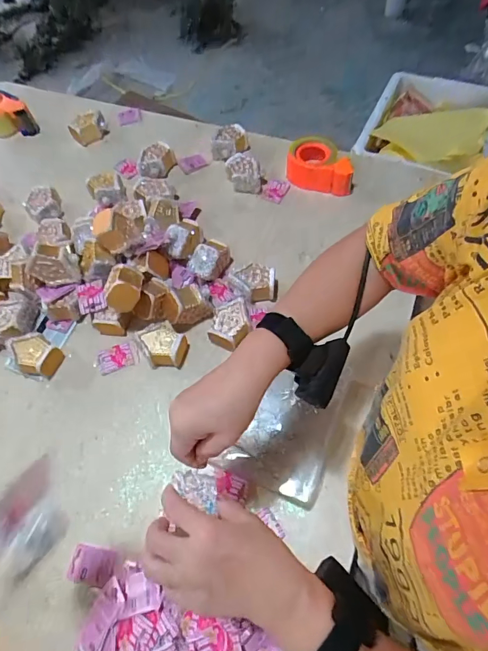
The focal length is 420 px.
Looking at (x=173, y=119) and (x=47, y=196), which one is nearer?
(x=47, y=196)

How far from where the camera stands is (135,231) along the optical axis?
75.4cm

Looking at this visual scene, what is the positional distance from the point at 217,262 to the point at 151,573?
0.510 m

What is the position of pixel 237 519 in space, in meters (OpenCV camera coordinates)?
(-0.006, 0.176, 0.377)

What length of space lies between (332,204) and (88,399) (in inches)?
23.72

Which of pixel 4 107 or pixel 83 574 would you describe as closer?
pixel 83 574

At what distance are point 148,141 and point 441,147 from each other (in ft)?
2.315

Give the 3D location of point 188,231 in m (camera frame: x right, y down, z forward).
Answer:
(-0.103, -0.175, 0.775)

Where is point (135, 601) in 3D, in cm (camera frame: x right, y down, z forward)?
(-13.4, 34.0, 51.1)

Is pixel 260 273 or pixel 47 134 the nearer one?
pixel 260 273

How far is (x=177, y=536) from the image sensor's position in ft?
1.181

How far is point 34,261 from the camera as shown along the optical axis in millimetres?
689

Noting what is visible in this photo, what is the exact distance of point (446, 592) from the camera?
0.872ft

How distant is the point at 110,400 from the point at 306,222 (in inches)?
19.99

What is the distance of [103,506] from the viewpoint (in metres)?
0.608

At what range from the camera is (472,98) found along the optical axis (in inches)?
41.46

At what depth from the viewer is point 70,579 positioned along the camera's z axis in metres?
0.565

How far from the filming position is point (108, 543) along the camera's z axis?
22.91 inches

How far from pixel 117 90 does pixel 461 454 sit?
2625 millimetres

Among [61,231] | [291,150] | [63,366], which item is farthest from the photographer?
[291,150]

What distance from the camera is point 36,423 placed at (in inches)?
26.52

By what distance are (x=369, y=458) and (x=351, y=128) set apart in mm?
2335

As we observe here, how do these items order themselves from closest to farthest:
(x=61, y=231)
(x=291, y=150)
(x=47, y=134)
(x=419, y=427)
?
(x=419, y=427) → (x=61, y=231) → (x=291, y=150) → (x=47, y=134)
